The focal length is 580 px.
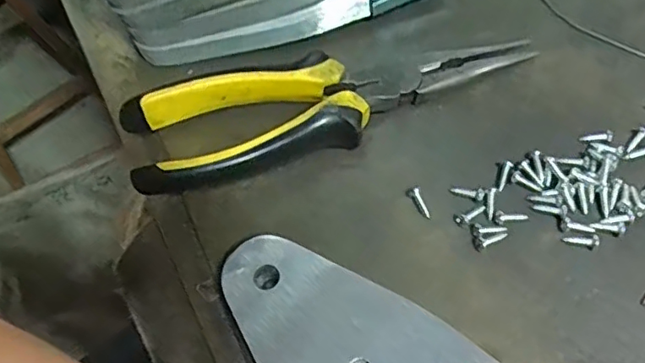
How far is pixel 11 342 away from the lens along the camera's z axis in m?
0.211

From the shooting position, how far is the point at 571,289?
23.1cm

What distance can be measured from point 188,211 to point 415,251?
99mm

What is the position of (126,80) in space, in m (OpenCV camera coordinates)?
(-0.099, -0.051, 0.297)

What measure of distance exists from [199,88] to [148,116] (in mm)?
26

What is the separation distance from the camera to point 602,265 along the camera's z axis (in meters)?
0.233

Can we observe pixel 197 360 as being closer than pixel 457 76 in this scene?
Yes

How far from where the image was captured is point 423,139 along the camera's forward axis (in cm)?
26.8

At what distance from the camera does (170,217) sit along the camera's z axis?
0.258m

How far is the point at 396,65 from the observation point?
27.6 cm

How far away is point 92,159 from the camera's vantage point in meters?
1.100

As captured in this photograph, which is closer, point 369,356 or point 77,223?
point 369,356

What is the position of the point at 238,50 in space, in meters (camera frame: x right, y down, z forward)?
(-0.042, -0.066, 0.293)

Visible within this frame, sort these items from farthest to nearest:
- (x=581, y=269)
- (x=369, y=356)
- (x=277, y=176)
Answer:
(x=277, y=176)
(x=581, y=269)
(x=369, y=356)

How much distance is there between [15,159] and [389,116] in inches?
42.25

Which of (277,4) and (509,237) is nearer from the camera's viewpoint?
(509,237)

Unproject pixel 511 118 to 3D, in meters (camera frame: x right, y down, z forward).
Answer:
(0.089, -0.029, 0.271)

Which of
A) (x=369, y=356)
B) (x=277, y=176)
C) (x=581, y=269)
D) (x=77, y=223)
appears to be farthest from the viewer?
(x=77, y=223)

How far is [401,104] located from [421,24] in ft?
0.173

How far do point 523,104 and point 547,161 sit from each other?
0.035 m

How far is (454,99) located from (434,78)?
0.048 feet

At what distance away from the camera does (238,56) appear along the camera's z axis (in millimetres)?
296

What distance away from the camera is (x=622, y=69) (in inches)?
11.13
